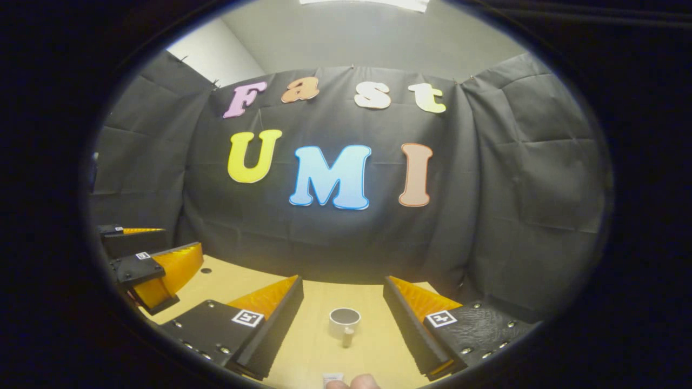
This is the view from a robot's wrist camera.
In this image, the depth of point column 392, row 221 is roughly 0.739 m.
The real-world distance between point column 297, row 220 and point column 392, row 221 is approximately 0.419 m.
In this image, the depth of point column 297, row 220 is roughly 0.750 m.
Looking through the camera, point column 432, row 284 is about 0.720 m away.
